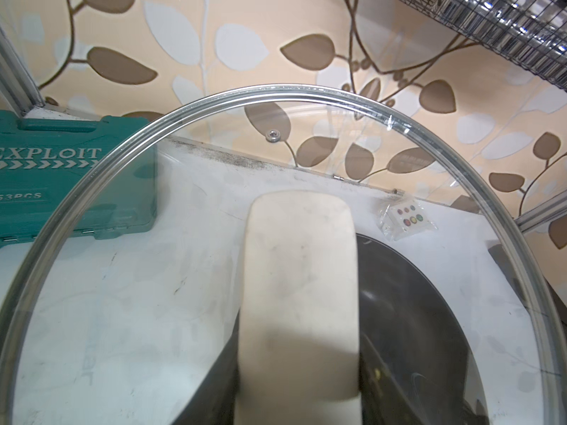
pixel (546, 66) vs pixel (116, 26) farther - pixel (116, 26)
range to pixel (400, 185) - 53.8 cm
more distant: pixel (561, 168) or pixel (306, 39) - pixel (561, 168)
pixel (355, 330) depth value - 8.0 cm
